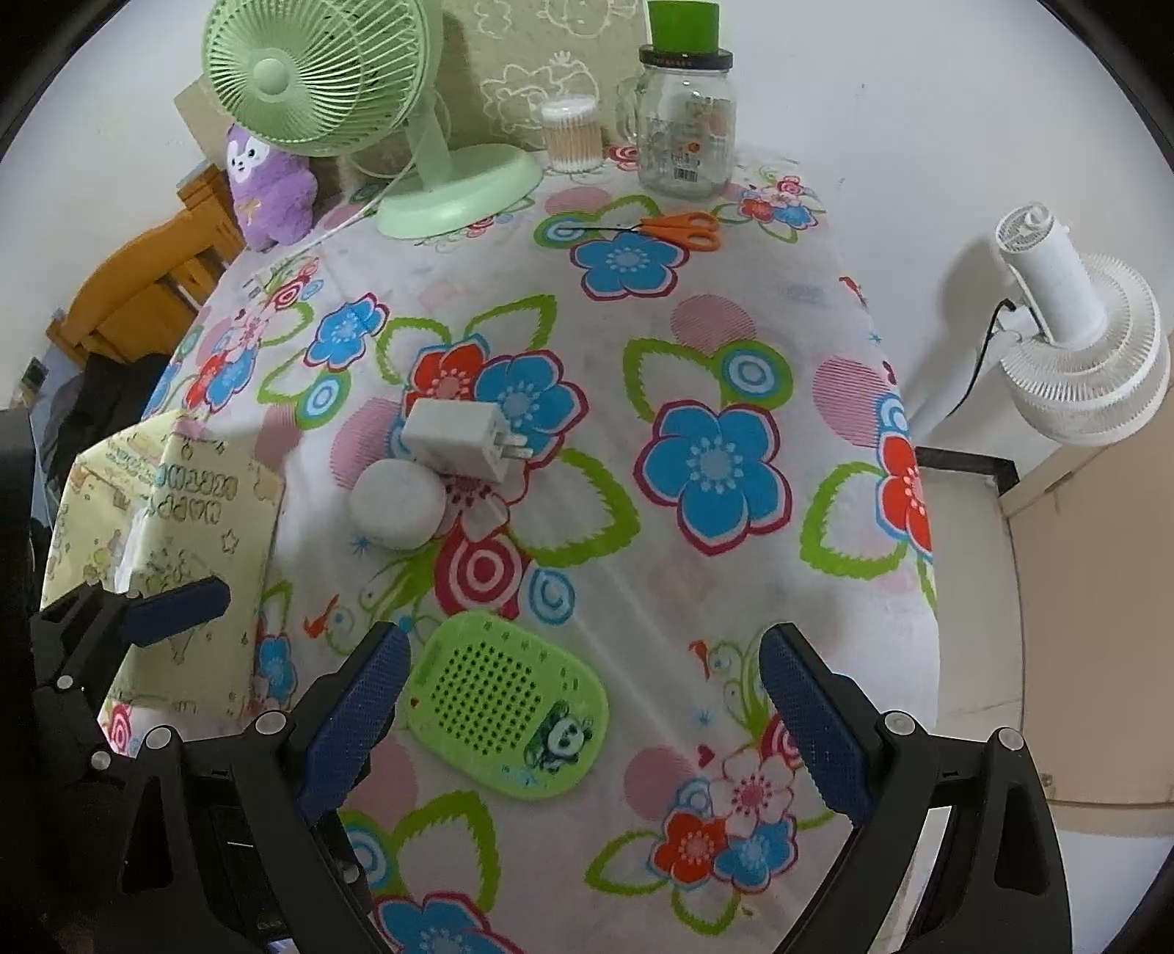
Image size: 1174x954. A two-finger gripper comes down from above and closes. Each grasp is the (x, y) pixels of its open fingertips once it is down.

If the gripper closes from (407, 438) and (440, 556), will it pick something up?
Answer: Yes

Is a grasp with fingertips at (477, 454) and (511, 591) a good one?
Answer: No

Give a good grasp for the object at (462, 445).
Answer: [[400, 451], [431, 548]]

